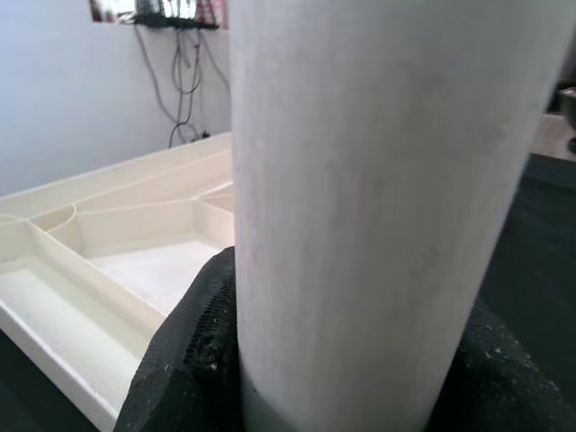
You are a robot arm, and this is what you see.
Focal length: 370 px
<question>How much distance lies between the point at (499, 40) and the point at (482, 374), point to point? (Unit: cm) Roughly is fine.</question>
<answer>5 cm</answer>
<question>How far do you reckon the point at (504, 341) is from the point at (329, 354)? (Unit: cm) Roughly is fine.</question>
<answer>3 cm</answer>
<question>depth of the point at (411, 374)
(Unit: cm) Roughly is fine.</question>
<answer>5 cm</answer>
